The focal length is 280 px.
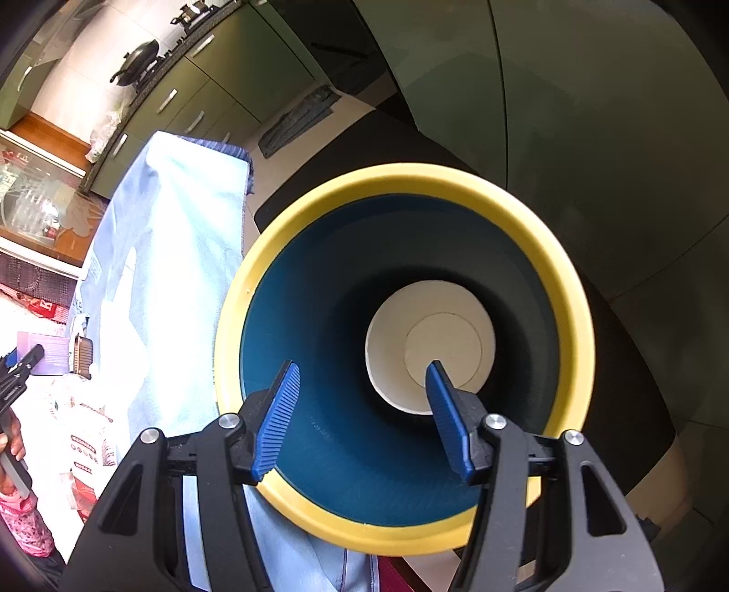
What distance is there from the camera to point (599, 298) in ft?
1.840

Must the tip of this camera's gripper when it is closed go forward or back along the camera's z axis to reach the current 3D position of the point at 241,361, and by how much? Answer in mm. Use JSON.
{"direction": "forward", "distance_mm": 59}

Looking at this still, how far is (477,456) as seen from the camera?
0.210 feet

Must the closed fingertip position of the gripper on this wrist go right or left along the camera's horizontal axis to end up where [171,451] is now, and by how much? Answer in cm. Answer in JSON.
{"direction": "left", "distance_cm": 6.0}

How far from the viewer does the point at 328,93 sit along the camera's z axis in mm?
1224

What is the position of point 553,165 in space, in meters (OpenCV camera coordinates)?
(0.371, -0.260, 0.399)

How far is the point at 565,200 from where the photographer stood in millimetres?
442

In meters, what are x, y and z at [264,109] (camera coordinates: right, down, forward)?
(-0.524, -1.032, 1.194)

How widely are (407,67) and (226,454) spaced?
0.808 metres

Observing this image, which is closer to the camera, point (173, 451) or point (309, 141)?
point (173, 451)

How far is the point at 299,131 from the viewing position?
1.243 m

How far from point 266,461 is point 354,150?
1.189 metres

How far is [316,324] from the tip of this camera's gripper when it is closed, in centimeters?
11.6

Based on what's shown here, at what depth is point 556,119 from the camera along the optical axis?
11.68 inches

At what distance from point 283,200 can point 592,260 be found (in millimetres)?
1170

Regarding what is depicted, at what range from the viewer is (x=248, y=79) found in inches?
39.11

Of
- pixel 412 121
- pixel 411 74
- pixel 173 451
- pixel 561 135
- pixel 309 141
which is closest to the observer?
pixel 173 451

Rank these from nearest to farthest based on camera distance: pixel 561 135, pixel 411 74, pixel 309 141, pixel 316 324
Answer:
pixel 316 324 → pixel 561 135 → pixel 411 74 → pixel 309 141

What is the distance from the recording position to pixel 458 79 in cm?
42.8

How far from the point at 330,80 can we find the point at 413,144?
2.053 feet

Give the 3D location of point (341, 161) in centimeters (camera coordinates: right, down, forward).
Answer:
(-8.0, -57.5, 106.5)

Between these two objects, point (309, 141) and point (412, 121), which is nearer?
point (412, 121)

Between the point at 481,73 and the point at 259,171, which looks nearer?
the point at 481,73

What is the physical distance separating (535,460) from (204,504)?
89 mm

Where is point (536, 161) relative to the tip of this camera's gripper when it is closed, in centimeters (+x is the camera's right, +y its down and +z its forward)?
(36.1, -32.2, 31.5)

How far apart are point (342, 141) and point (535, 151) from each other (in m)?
0.893

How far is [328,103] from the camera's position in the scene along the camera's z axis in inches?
47.63
